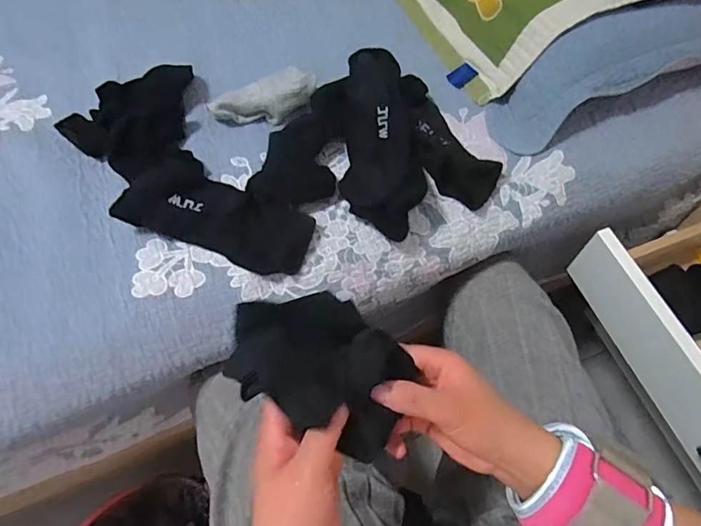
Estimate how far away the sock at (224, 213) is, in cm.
49.9
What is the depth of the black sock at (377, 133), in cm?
53.7
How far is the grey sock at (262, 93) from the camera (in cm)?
57.2
